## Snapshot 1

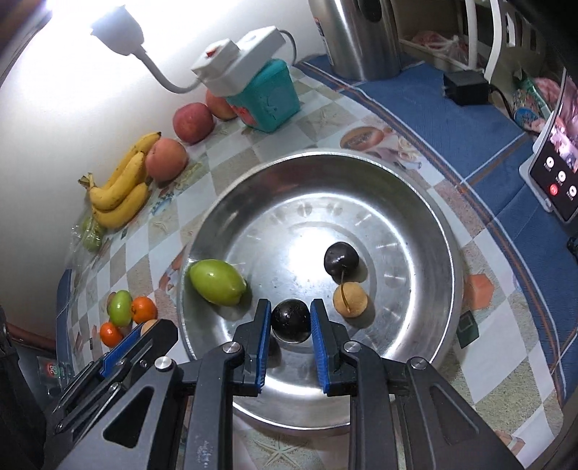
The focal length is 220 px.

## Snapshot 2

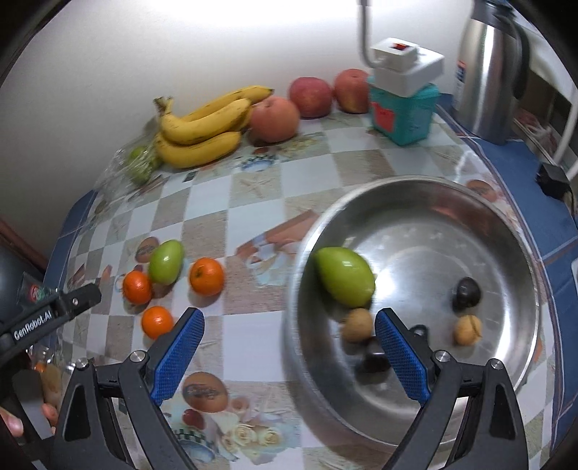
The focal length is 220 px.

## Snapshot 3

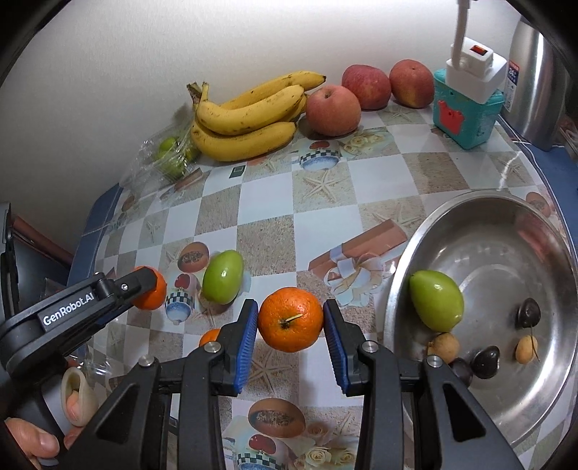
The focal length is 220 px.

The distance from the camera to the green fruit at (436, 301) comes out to 0.125 m.
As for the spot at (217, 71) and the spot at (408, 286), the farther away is the spot at (217, 71).
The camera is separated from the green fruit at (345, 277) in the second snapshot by 0.153 m.
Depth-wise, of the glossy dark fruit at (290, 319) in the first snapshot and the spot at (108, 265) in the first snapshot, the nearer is the glossy dark fruit at (290, 319) in the first snapshot.
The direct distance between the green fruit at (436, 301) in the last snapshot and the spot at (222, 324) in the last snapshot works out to 0.193 m.
